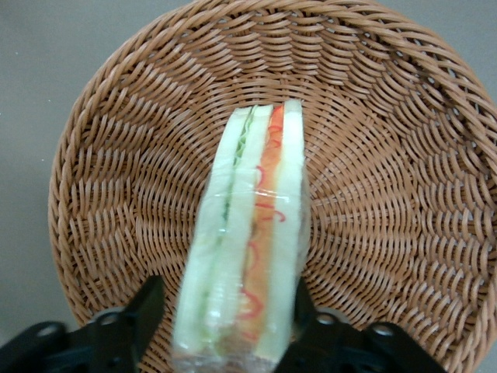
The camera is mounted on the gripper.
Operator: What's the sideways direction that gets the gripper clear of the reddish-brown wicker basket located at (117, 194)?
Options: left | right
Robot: right
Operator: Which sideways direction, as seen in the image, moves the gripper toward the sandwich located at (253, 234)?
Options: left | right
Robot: right
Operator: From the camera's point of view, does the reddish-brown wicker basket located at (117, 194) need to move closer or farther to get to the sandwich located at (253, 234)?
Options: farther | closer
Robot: closer
